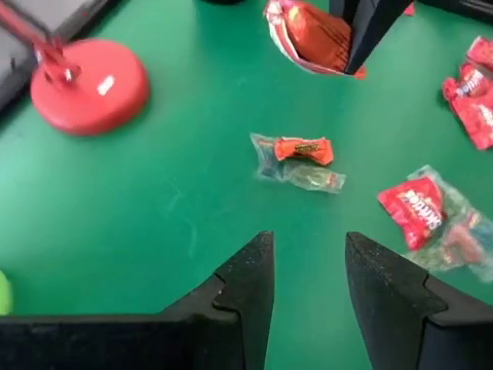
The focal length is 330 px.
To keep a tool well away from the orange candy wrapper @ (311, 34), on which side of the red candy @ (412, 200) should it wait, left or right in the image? Right.
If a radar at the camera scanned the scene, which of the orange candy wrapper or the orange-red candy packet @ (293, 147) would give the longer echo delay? The orange-red candy packet.
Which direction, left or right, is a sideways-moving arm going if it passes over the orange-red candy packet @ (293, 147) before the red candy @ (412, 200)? Right.
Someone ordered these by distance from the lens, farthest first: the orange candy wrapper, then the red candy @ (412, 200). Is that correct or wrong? Wrong.
